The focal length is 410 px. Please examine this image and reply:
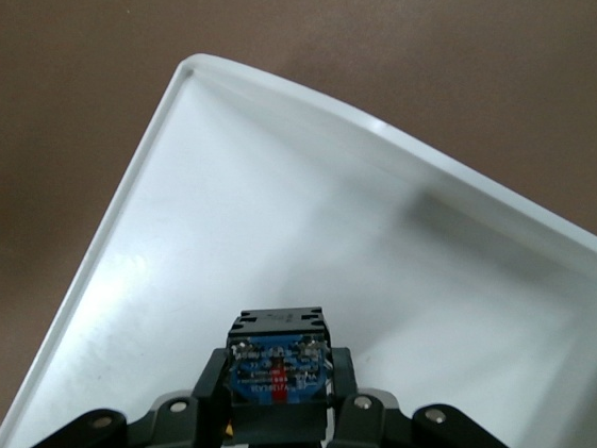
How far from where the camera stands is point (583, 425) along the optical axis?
0.204m

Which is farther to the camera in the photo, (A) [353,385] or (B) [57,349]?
(B) [57,349]

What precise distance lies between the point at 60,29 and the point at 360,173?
20.3 centimetres

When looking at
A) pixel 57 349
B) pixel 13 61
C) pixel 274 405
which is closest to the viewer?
pixel 274 405

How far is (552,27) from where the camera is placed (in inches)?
9.94

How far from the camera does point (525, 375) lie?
0.713 feet

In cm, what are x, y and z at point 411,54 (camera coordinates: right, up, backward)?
(7.1, 10.6, -25.4)

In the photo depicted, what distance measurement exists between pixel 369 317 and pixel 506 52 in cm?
18.6

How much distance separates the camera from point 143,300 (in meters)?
0.212

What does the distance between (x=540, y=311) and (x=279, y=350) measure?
0.536 ft

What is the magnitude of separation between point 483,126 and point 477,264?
3.65 inches

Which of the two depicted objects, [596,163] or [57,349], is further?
[596,163]

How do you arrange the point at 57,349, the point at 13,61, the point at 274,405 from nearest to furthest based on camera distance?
the point at 274,405, the point at 57,349, the point at 13,61

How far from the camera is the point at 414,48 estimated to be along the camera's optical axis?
253 mm

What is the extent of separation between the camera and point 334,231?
0.230 meters

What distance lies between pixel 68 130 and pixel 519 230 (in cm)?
27.0

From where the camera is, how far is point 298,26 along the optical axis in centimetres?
25.2

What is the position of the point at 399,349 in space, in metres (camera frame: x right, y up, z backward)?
(0.057, -0.070, -0.230)

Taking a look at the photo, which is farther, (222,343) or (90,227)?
(90,227)

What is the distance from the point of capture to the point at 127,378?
213 millimetres

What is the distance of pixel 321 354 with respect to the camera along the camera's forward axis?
0.127m

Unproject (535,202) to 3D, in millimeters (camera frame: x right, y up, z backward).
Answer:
(154, 14, -262)

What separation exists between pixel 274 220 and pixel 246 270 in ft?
0.100
